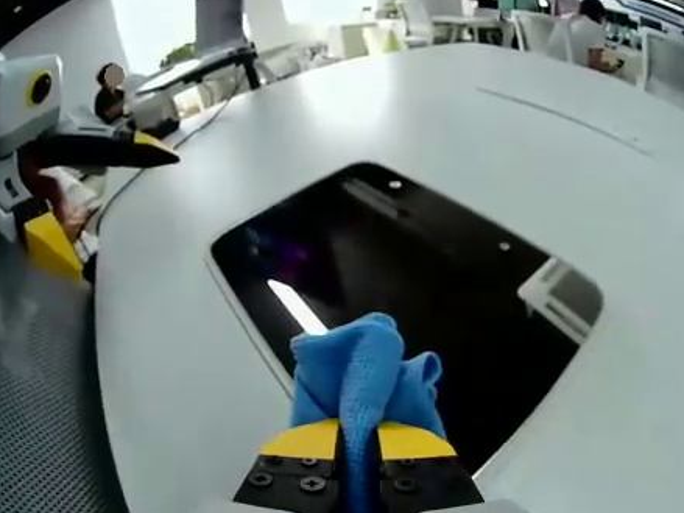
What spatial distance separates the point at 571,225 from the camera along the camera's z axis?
0.20 m

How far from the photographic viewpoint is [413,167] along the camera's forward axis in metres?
0.28

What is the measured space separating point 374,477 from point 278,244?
0.565 feet

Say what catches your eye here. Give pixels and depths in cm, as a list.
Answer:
- blue cleaning cloth [362, 378]: 10.7 cm

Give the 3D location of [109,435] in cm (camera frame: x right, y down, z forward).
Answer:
(-13.7, 10.2, 13.5)

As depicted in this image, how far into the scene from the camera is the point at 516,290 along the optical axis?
6.33 inches

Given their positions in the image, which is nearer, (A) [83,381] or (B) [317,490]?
(B) [317,490]

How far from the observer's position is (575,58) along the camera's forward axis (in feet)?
4.37

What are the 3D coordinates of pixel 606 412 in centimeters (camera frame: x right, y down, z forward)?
(12.4, 7.0, 10.3)

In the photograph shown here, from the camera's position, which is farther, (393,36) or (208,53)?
(393,36)

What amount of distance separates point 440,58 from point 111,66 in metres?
3.29

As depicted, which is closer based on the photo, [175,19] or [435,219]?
[435,219]

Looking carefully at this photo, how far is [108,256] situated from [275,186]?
0.19 m

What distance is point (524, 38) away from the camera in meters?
1.55

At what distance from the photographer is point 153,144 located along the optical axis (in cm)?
24.1

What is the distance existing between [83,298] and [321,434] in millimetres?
262

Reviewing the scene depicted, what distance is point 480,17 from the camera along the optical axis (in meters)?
3.20

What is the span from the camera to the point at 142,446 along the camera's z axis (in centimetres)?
13.0
